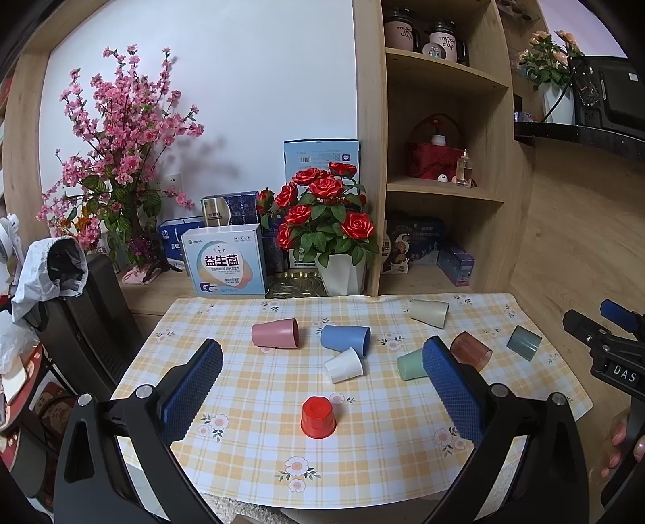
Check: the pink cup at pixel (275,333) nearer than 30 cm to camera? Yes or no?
no
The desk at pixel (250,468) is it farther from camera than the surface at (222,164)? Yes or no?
no
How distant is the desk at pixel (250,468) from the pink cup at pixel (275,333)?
Straight line: 31 cm.
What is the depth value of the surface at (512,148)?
About 52 cm.
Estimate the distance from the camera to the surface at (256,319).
Roughly 68 cm.
